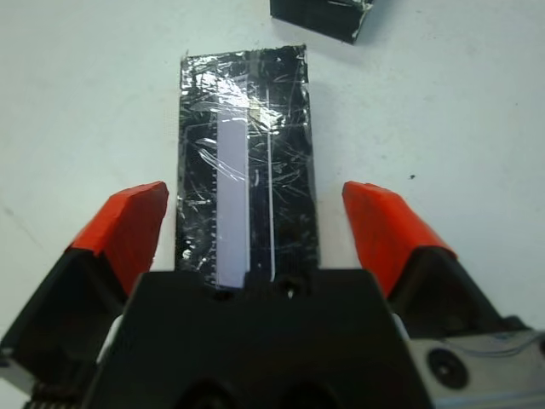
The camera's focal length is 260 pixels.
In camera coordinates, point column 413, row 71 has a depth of 13 cm.
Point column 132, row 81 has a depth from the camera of 14 cm.
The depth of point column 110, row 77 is 14 cm.
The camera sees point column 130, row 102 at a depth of 14 cm.
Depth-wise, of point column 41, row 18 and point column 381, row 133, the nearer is point column 381, row 133.
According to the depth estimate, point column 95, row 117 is 14 cm from the camera.
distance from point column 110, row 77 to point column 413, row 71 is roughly 16 cm
